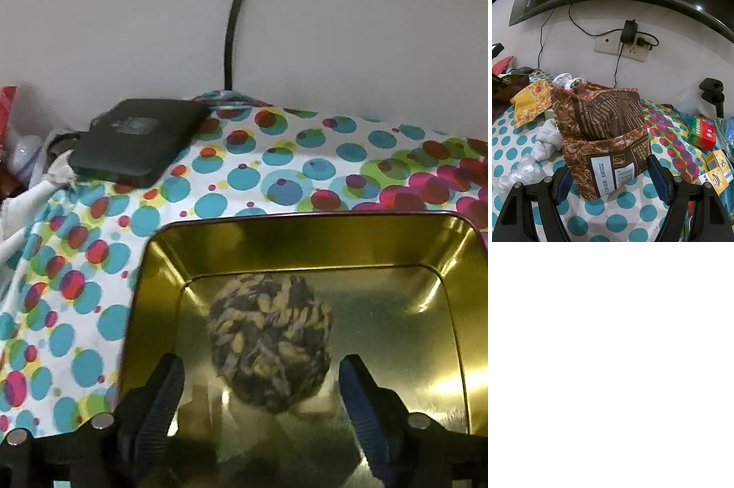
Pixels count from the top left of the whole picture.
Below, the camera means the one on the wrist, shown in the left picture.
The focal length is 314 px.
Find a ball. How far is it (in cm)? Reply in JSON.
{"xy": [271, 336], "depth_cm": 10.8}
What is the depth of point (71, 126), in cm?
32.3
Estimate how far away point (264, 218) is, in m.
0.133
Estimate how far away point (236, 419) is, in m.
0.141
